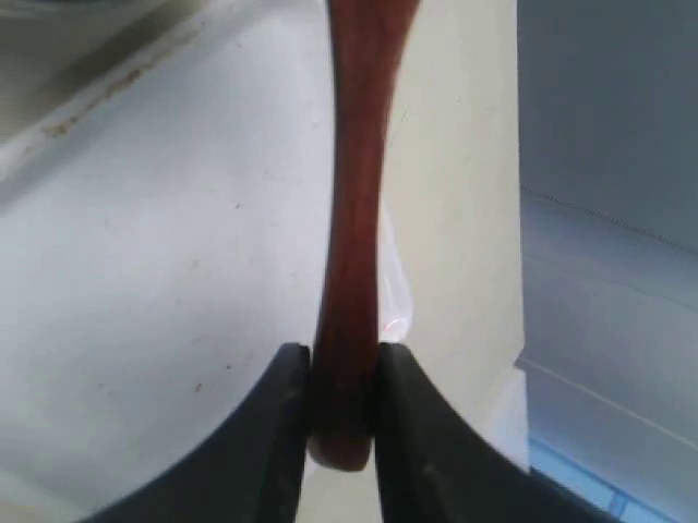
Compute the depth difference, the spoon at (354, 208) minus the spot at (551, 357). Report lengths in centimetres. -100.1
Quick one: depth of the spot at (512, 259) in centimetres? 53.0
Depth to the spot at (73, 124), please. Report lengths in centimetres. 14.9
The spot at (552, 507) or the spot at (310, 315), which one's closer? spot at (552, 507)
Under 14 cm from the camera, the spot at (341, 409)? yep
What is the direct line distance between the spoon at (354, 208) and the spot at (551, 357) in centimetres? 111.1
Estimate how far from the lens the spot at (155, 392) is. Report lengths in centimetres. 21.7
